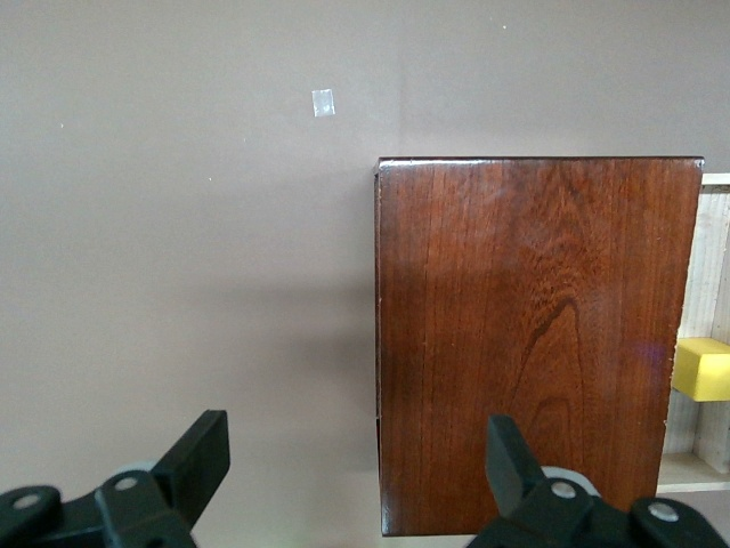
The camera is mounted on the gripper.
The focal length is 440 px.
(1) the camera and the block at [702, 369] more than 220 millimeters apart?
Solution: Yes.
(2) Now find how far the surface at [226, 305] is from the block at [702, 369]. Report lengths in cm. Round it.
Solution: The estimated distance from the surface at [226, 305] to the block at [702, 369] is 54 centimeters.
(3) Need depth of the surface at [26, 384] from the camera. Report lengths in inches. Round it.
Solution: The estimated depth of the surface at [26, 384] from the camera is 24 inches.
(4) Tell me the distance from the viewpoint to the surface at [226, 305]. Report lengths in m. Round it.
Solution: From the viewpoint of this photo, the surface at [226, 305] is 0.58 meters away.
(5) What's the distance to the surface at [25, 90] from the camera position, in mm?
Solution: In this image, the depth of the surface at [25, 90] is roughly 521 millimeters.
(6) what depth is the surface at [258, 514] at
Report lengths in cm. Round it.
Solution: The distance between the lens and the surface at [258, 514] is 64 centimeters.
